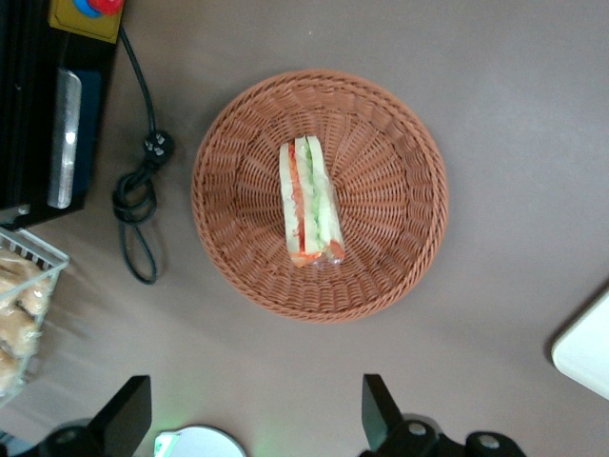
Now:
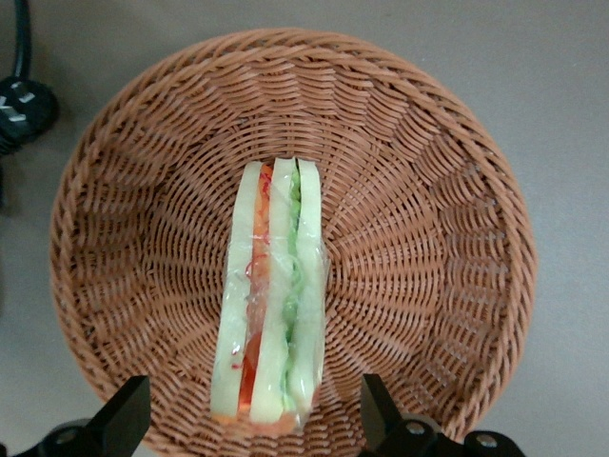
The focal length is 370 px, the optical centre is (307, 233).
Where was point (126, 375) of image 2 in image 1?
[244, 274]
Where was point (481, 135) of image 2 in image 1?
[395, 100]
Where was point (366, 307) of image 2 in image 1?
[364, 209]
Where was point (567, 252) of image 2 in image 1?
[478, 150]
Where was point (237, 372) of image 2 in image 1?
[296, 237]
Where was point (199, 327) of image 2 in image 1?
[276, 244]
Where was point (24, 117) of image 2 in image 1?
[163, 151]
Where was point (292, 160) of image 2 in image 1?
[303, 138]
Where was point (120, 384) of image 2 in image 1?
[243, 279]
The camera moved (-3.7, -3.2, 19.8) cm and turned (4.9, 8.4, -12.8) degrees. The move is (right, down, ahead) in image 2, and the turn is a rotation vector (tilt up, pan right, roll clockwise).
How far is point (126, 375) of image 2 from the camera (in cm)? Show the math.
In image 1: (244, 274)
Lens distortion: small
Without the rotation = (244, 274) rotated by (-4.9, -8.4, 12.8) degrees = (174, 286)
Shift in y = 286 - 375 = -89 px
Pixels from centre = 286 - 233 = 53 px
Depth = (focal length × move down - pixels from centre × move ahead) / shift = (370 × (-3.2) - 53 × 19.8) / (-89) = (-1184 - 1049.4) / (-89) = -2233.4 / (-89) = 25.1 cm
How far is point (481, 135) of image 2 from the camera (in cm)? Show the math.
In image 1: (395, 100)
Lens distortion: small
Without the rotation = (395, 100) rotated by (-4.9, -8.4, 12.8) degrees = (360, 153)
Shift in x = 360 - 481 = -121 px
Pixels from centre = 360 - 307 = 53 px
Depth = (focal length × move right - pixels from centre × move ahead) / shift = (370 × (-3.7) - 53 × 19.8) / (-121) = (-1369 - 1049.4) / (-121) = -2418.4 / (-121) = 20.0 cm
